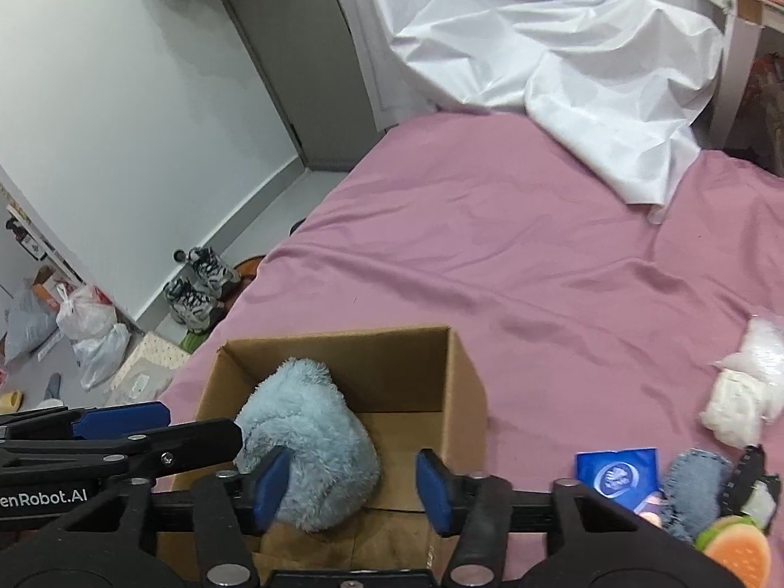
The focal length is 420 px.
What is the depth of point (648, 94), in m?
0.40
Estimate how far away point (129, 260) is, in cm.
120.2
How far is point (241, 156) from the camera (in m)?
1.39
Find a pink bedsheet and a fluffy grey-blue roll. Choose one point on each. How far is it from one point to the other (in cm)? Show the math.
Pink bedsheet: at (594, 319), depth ≈ 27.8 cm
Fluffy grey-blue roll: at (298, 410), depth ≈ 22.5 cm
Difference across the image ≈ 22.3 cm
Depth difference = 27.8 - 22.5 = 5.3 cm
Straight-line distance = √(difference across the image² + depth difference²) = √(22.3² + 5.3²) = 22.9 cm
